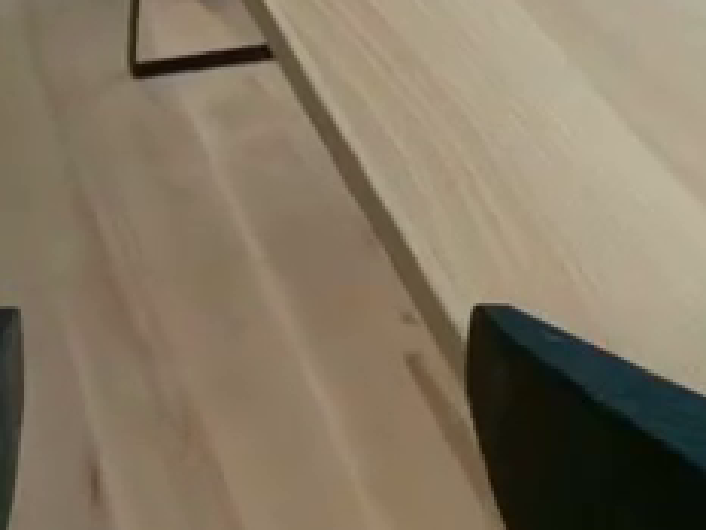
3D dist pixel 168,204 to pixel 116,328: 75 mm
pixel 59,152 ↔ pixel 119,225 distance: 56 mm
sensor-to-pixel 59,152 distance: 463 mm
closest to lens, pixel 704,122 or pixel 168,204: pixel 704,122
pixel 116,328 vs pixel 519,134 nearer camera: pixel 519,134
